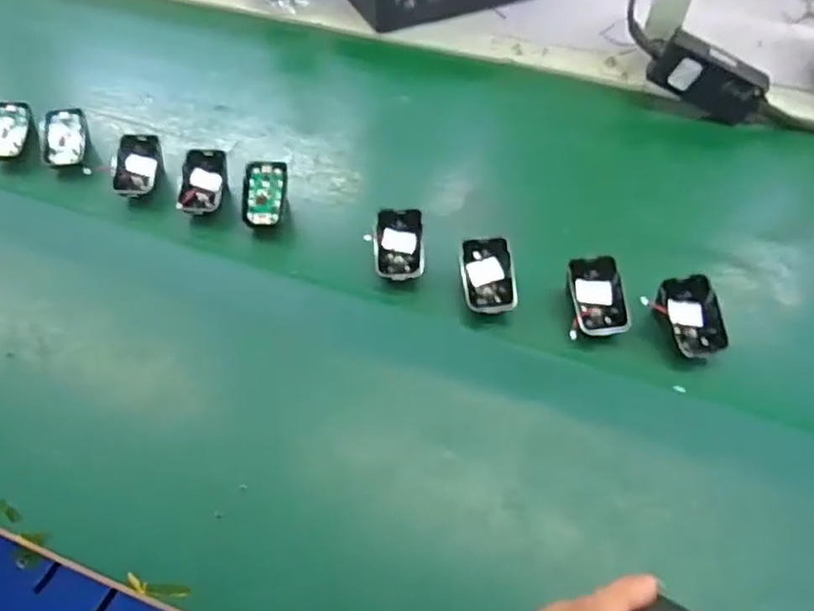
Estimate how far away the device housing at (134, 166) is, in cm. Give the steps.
Opposite edges: (137, 134), (137, 198)
Physical size: about 6.6 cm
Size in pixels = 198 - 134 = 64 px
Focal length: about 660 px
Depth = focal length * physical size / size in pixels = 660 * 6.6 / 64 = 68.1 cm
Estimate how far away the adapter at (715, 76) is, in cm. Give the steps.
Opposite edges: (655, 56), (758, 112)
Physical size: about 12.1 cm
Size in pixels = sqrt((758 - 655)^2 + (112 - 56)^2) = 117 px
Depth = focal length * physical size / size in pixels = 660 * 12.1 / 117 = 68.3 cm
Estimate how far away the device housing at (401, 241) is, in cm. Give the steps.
Opposite edges: (398, 209), (398, 283)
Physical size: about 6.8 cm
Size in pixels = 283 - 209 = 74 px
Depth = focal length * physical size / size in pixels = 660 * 6.8 / 74 = 60.6 cm
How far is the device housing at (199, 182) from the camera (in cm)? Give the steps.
Opposite edges: (201, 148), (201, 216)
Physical size: about 6.8 cm
Size in pixels = 216 - 148 = 68 px
Depth = focal length * physical size / size in pixels = 660 * 6.8 / 68 = 66.0 cm
